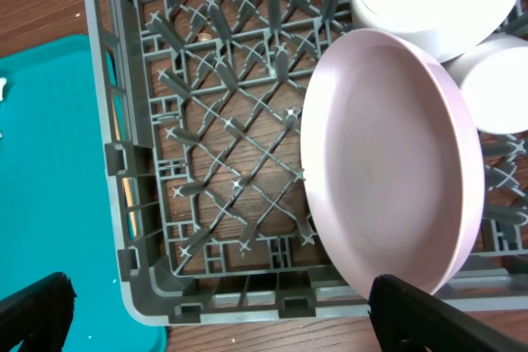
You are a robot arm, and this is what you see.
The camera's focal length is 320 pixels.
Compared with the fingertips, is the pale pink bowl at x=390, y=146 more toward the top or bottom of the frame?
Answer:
top
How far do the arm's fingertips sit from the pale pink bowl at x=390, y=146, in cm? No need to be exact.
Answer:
18
